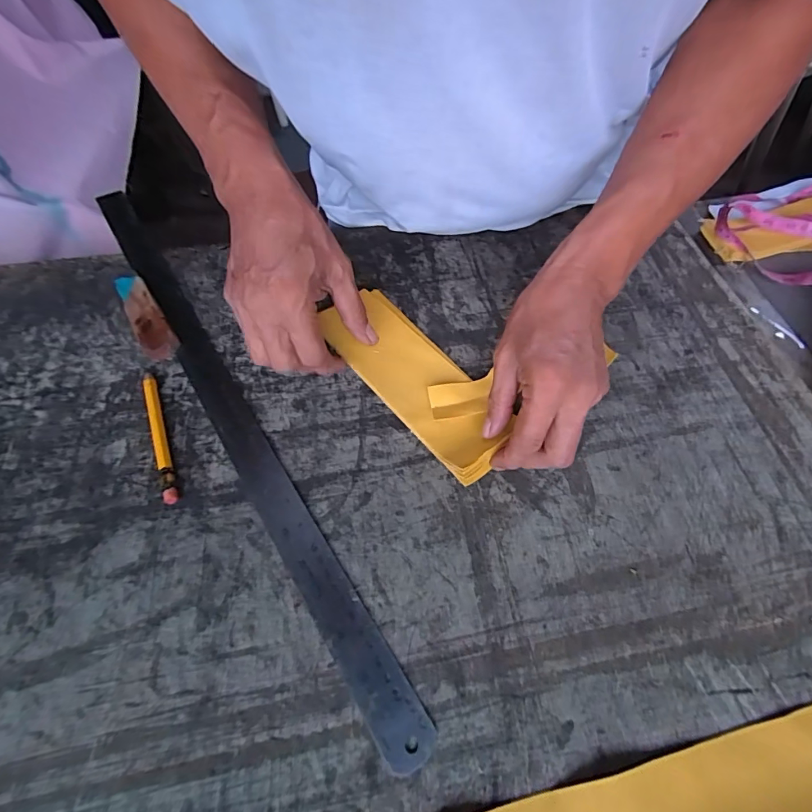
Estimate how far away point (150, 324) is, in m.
0.400
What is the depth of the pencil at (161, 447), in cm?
33.6
